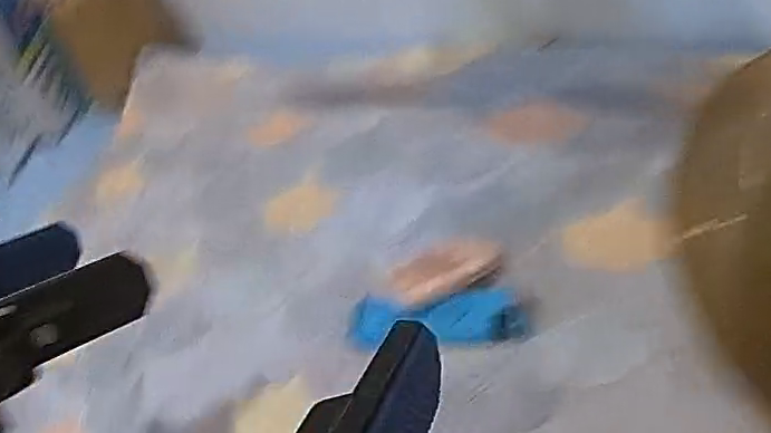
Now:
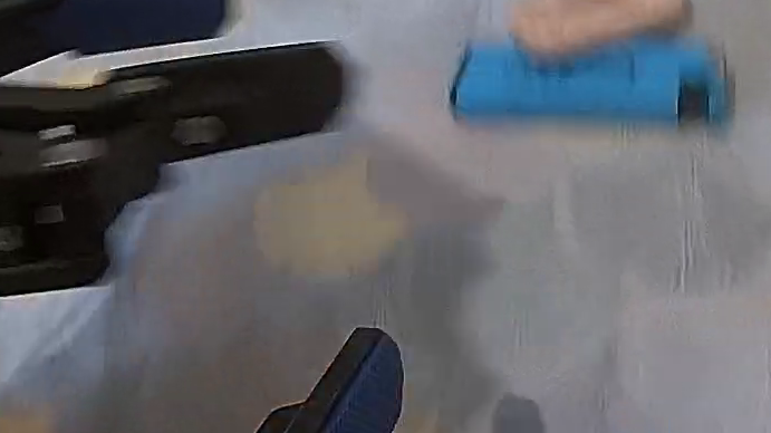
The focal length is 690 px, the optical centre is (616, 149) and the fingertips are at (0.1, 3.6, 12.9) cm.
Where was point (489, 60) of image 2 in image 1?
[375, 309]
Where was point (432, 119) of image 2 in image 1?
[336, 352]
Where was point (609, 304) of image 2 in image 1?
out of view
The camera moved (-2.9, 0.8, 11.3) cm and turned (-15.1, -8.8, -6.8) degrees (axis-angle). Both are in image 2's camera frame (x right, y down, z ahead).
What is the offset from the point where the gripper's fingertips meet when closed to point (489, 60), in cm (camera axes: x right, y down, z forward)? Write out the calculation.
Match in image 1: (375, 309)
Lens distortion: too large to triangulate
Depth by eye ≈ 20.7 cm
Right of the camera = (x - centre x) · depth / focal length = (489 - 616) · 20.7 / 690 = -3.8 cm
Down from the camera = (y - centre y) · depth / focal length = (60 - 149) · 20.7 / 690 = -2.7 cm
Offset = (right, down, depth) - fingertips = (-3.8, -2.7, 20.7) - (0.1, 3.6, 12.9) = (-3.9, -6.3, 7.8) cm
Would the fingertips close on that exact spot? no
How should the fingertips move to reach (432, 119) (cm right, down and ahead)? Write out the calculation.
Match in image 1: (336, 352)
Lens distortion: too large to triangulate
Depth by eye ≈ 21.2 cm
Right of the camera ≈ -5.8 cm
Down from the camera ≈ -1.0 cm
Offset = (right, down, depth) - fingertips = (-5.8, -1.0, 21.2) - (0.1, 3.6, 12.9) = (-5.9, -4.6, 8.3) cm
Would the fingertips close on that exact spot? no
